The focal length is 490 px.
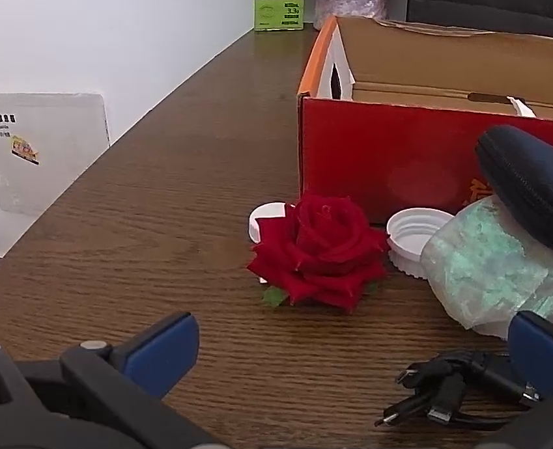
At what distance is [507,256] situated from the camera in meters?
0.165

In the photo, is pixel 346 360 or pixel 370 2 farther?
pixel 370 2

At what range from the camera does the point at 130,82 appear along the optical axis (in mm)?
886

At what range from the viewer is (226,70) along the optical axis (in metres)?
0.511

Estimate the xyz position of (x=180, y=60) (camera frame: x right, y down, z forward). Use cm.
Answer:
(-18.2, -29.2, 83.9)

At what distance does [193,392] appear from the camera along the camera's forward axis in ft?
0.591

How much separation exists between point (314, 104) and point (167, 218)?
111 millimetres

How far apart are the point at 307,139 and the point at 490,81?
273mm

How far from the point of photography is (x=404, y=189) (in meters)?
0.243

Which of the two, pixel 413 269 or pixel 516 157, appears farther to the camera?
pixel 413 269

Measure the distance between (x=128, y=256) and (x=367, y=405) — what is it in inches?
5.68

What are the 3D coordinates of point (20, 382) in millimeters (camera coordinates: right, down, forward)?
(-49, 30, 80)

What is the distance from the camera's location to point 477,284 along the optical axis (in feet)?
0.561

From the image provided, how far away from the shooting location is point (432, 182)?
237 mm

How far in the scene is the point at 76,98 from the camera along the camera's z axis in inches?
36.84

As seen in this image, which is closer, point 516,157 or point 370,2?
point 516,157

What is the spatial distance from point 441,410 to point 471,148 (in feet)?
0.437

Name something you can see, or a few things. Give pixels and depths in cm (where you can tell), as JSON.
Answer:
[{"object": "dark wood-grain counter", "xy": [130, 215], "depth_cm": 28.1}, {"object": "crinkly translucent greenish bag", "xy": [496, 273], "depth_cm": 16.6}, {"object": "ribbed white plastic lid", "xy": [414, 238]}]
